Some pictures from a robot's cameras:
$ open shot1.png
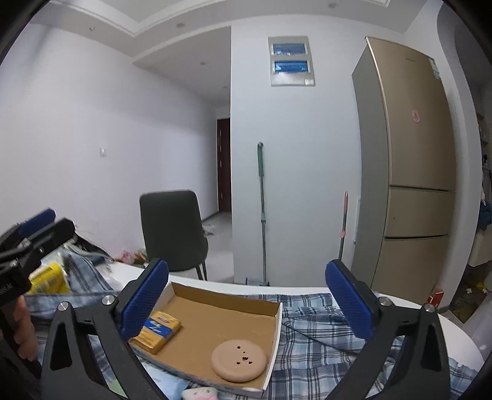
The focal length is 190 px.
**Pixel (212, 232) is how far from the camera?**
3.19 m.

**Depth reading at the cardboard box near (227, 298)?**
0.34 m.

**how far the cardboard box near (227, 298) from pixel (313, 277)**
1.24 m.

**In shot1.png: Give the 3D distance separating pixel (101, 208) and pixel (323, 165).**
2.01 m.

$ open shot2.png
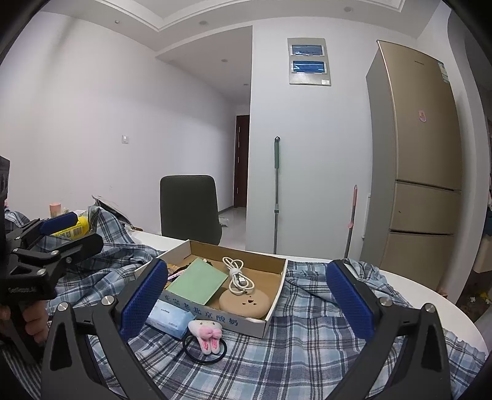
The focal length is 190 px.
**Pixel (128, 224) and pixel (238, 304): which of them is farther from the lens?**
Pixel (128, 224).

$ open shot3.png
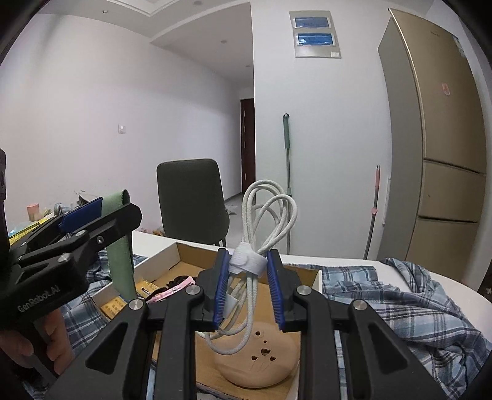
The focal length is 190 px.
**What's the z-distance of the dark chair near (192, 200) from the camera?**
1.00 m.

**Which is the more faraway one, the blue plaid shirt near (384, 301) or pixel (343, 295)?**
Pixel (343, 295).

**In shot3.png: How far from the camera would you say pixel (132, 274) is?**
0.12 m.

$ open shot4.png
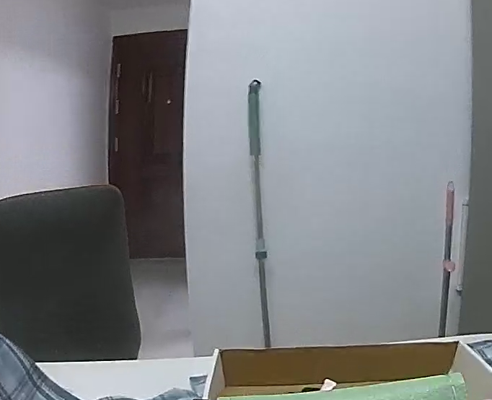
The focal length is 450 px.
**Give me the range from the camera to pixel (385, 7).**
1.37 m.

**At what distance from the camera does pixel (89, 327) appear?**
1.03 m.

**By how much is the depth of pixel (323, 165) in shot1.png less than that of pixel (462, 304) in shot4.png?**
0.20 m.

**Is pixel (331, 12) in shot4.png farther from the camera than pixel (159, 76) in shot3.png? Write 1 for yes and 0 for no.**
0

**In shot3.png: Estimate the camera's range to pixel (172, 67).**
1.86 m.

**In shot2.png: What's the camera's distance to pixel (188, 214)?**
1.14 m.

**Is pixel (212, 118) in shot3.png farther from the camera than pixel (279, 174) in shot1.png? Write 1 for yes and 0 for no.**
1

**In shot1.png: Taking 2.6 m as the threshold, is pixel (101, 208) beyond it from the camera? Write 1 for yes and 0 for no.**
0

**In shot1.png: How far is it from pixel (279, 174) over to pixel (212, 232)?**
2.16 m.

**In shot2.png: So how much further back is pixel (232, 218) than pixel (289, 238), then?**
2.26 m.

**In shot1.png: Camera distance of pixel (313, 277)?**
1.37 m.

